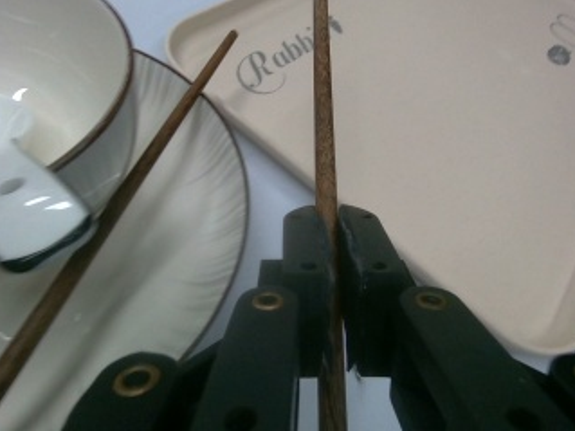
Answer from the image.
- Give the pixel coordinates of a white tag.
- This image doesn't seem to have a white tag in it.
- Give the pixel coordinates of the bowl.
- (17, 98)
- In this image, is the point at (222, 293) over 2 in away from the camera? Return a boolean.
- true
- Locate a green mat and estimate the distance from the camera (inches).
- I can't tell, because I don't see any green mat.
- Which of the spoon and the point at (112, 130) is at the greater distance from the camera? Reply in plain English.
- Depth comparison of the spoon and the point at (112, 130): the farther is the point at (112, 130).
